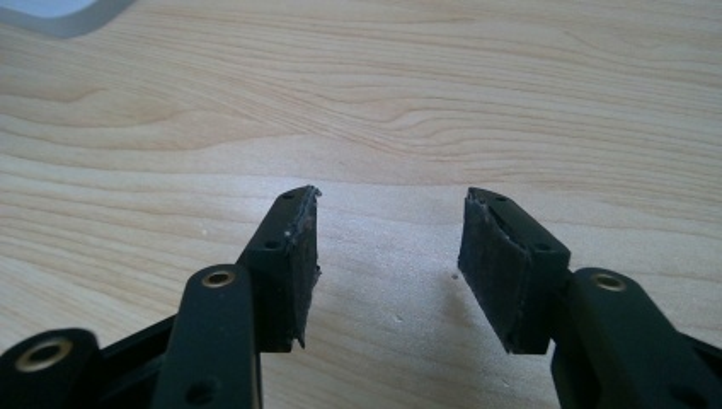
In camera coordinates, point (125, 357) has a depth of 6.2 cm.
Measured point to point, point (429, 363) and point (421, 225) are 4.5 cm apart.
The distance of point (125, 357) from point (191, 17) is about 20.2 cm.
